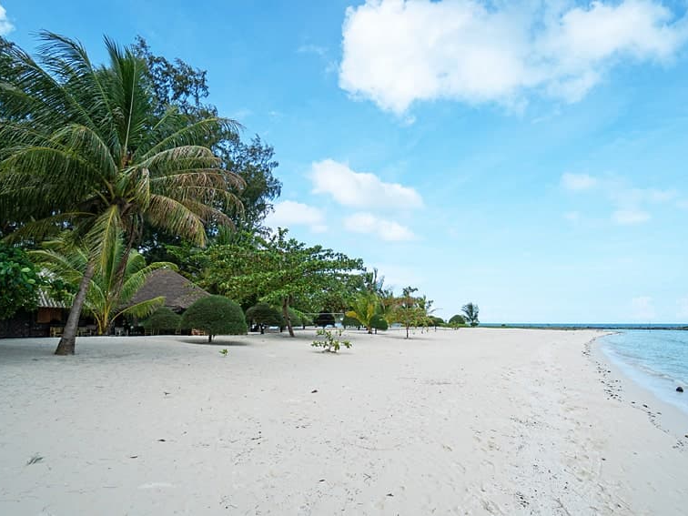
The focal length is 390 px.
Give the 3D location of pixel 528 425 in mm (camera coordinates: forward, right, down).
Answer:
(4906, 2281, 2081)

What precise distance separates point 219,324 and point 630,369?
1442 centimetres

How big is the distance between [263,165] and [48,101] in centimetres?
2029

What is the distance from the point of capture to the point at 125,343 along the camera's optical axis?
11.3 metres

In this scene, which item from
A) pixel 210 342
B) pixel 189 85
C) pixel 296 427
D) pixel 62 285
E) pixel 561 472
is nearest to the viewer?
pixel 561 472

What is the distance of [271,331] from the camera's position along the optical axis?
23.6m

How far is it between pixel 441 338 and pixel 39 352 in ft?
66.5

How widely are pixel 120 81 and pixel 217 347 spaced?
7.29m

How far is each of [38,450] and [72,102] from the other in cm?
813

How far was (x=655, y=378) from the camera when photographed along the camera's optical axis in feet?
40.2

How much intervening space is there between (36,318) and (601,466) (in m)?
18.7

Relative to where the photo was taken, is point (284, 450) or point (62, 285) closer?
point (284, 450)

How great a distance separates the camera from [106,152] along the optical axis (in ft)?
25.6

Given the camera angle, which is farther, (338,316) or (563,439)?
(338,316)

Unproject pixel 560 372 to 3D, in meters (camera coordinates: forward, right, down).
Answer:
(10.66, 5.81, 3.09)

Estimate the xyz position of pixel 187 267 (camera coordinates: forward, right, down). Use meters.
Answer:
(26.69, -10.84, 0.63)

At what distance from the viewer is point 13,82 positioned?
8.48 metres

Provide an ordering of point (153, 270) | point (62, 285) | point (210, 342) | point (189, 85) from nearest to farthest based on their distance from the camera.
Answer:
point (62, 285), point (210, 342), point (153, 270), point (189, 85)

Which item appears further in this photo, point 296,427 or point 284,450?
point 296,427

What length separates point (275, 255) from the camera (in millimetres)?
14443

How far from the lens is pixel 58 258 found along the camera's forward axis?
1366 centimetres

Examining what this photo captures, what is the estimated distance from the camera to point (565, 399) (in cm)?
690

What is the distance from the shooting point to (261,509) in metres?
2.55
